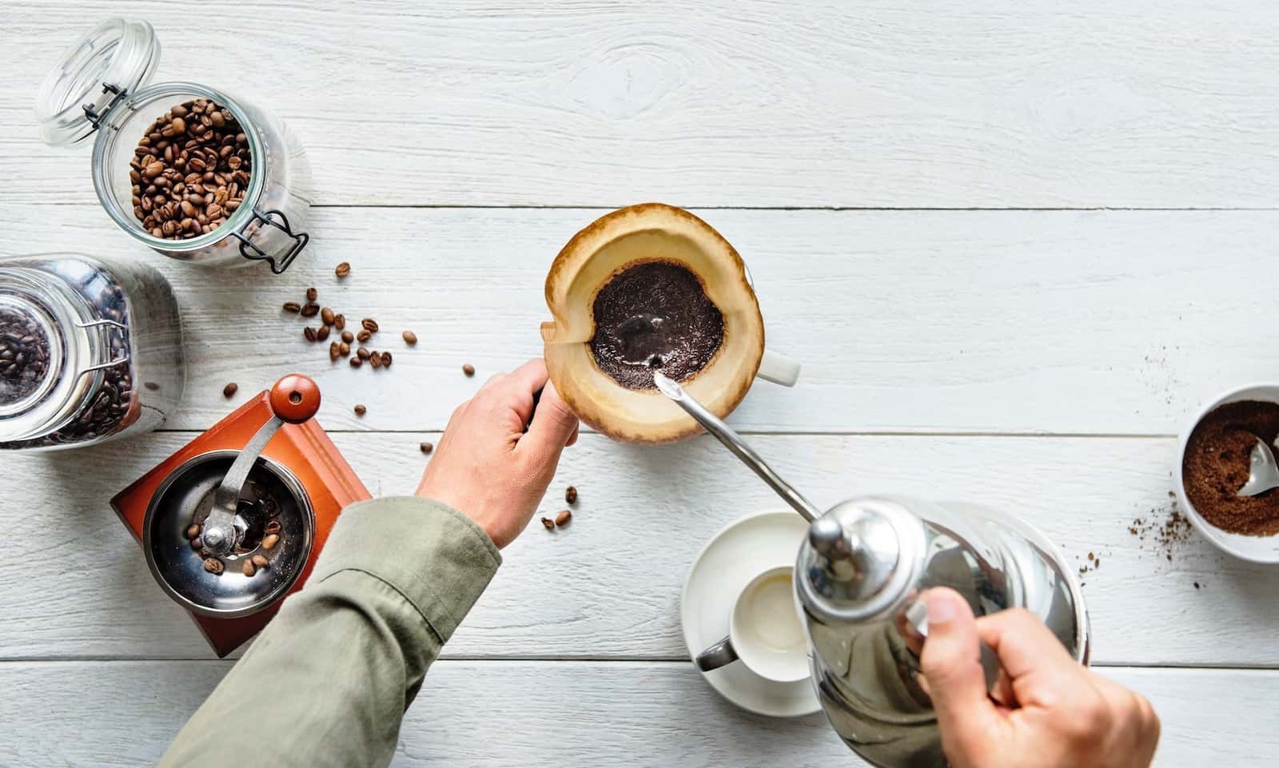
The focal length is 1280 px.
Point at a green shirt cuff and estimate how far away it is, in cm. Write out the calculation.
Position in the image: (413, 555)
Edges: (334, 527), (488, 580)
Apparent span = √((488 − 334)² + (580 − 527)²) = 163 px
Real span ≈ 9.2 cm
Distance from the camera = focal length × real span ÷ apparent span = 1280 × 9.2 ÷ 163 = 72.2 cm
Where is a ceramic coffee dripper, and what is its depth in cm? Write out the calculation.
Position in the image: (579, 324)
Edges: (583, 229), (724, 415)
Apparent span = √((724 − 583)² + (415 − 229)²) = 233 px
Real span ≈ 14.1 cm
Distance from the camera = focal length × real span ÷ apparent span = 1280 × 14.1 ÷ 233 = 77.5 cm
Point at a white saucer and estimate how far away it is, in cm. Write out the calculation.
Position in the image: (718, 603)
Edges: (735, 522), (751, 710)
Apparent span = √((751 − 735)² + (710 − 522)²) = 189 px
Real span ≈ 12.9 cm
Distance from the camera = focal length × real span ÷ apparent span = 1280 × 12.9 ÷ 189 = 87.4 cm
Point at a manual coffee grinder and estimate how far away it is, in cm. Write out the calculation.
Position in the image: (242, 512)
Edges: (181, 605), (319, 390)
Apparent span = √((319 − 181)² + (605 − 390)²) = 255 px
Real span ≈ 16.9 cm
Distance from the camera = focal length × real span ÷ apparent span = 1280 × 16.9 ÷ 255 = 84.8 cm
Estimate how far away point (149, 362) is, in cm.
84.5
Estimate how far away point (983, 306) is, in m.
0.89
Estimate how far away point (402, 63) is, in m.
0.89
